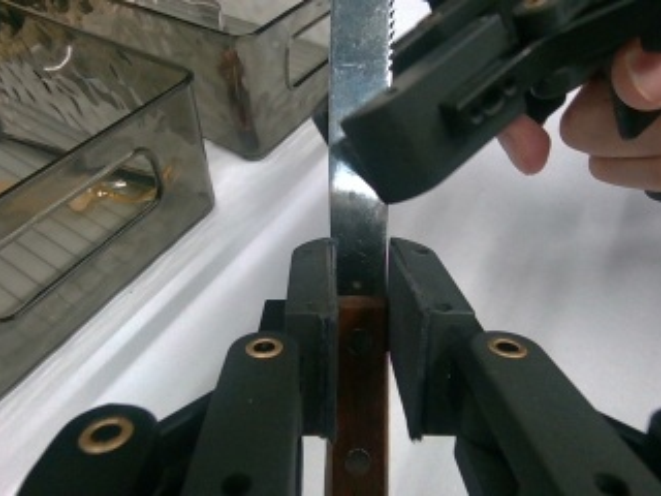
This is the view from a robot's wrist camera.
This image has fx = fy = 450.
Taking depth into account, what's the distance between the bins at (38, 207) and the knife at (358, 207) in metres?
Approx. 0.121 m
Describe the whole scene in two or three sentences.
A black gripper holds a knife by its handle above a white surface, with the metal blade pointing away from the camera. Another black gripper, with a person's fingers around it, reaches in from the upper right and touches the blade. Clear grey-tinted containers sit on the left.
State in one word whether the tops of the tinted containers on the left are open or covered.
Open
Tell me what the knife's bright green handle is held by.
The handle is brown, held by black gripper jaws.
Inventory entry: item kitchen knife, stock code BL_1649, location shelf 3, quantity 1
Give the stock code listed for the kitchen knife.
The stock code for the kitchen knife is BL_1649.
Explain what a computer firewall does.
A firewall monitors network traffic and blocks connections that its rules don't allow.
